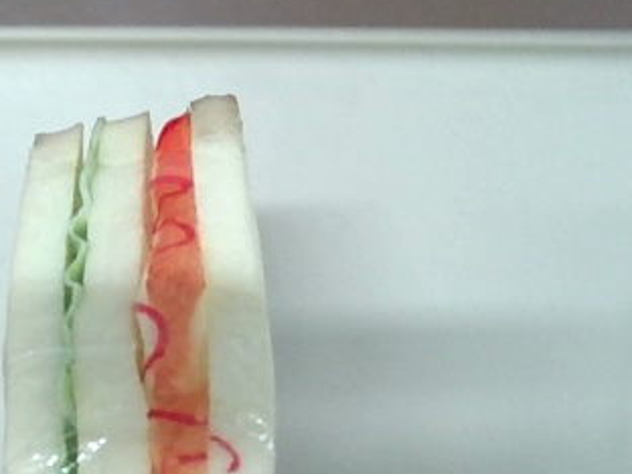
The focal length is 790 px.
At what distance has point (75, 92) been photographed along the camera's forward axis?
29.9cm

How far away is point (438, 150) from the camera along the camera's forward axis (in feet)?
1.07

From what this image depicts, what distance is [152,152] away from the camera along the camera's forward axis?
0.16 metres

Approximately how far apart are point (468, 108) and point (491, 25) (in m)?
0.03

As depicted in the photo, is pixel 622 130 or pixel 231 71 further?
pixel 622 130

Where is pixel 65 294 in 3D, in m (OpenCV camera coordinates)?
(-0.044, 0.010, 0.133)

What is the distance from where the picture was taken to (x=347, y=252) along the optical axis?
0.32m

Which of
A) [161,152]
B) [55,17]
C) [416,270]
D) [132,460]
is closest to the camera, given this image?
[132,460]

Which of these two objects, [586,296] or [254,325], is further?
[586,296]

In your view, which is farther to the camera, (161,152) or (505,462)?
(505,462)

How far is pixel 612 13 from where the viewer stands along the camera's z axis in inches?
13.13

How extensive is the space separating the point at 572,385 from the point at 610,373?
1.7 centimetres

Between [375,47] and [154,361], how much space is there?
0.22m

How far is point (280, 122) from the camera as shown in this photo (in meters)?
0.31

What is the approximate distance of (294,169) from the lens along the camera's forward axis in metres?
0.32

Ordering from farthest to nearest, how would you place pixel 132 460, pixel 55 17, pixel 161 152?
pixel 55 17, pixel 161 152, pixel 132 460

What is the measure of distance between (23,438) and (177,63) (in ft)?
0.69

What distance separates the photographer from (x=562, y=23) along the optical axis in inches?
13.00

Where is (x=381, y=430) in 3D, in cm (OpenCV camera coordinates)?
(2.7, 8.1, 32.9)

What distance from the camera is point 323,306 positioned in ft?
1.05

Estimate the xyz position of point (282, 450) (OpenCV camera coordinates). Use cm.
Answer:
(-1.4, 8.9, 32.2)

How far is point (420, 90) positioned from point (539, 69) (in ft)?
0.15

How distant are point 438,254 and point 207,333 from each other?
0.21 metres
